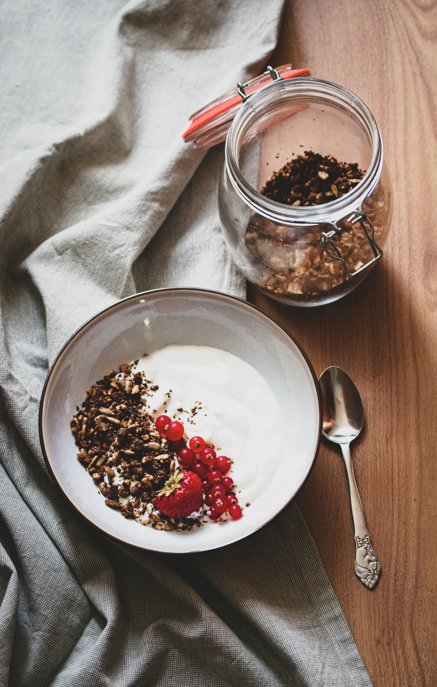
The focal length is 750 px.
Prompt: For the metal wire bail clasp located at x=339, y=231 and the white ceramic bowl located at x=159, y=332, whose distance to the camera is larger?
Response: The white ceramic bowl.

Prompt: Range to the glass jar lid located at x=229, y=106?
Response: 45.9 cm.

Prompt: In three-dimensional space, how far apart are the white ceramic bowl located at x=159, y=332 and the silver spoon located at x=343, y=434?
Response: 13.6 cm.

Prompt: Quick check: how far is the glass jar lid located at x=229, y=106 from the surface at x=109, y=91?
Response: 11.2 cm.

Prompt: What distance is the silver spoon located at x=343, y=434 from the camera at?
Response: 47.0 cm.

Prompt: From the camera's point of view, is the surface at x=252, y=235 or the surface at x=201, y=2 farther away?
Response: The surface at x=201, y=2.

